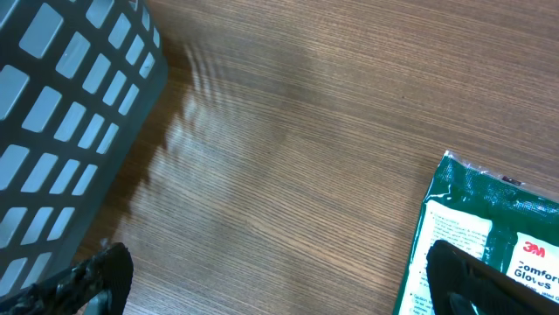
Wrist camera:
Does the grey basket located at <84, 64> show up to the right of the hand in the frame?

No.

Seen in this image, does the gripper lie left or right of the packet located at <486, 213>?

Left.

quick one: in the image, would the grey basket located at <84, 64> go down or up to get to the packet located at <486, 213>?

Down.

